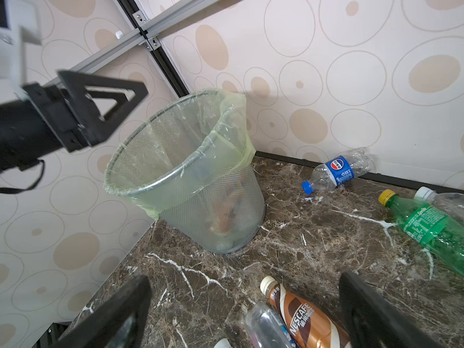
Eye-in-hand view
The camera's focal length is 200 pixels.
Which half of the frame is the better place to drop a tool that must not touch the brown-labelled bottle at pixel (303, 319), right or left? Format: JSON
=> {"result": "left"}
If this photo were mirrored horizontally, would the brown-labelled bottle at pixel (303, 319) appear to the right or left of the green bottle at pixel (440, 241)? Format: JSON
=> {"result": "right"}
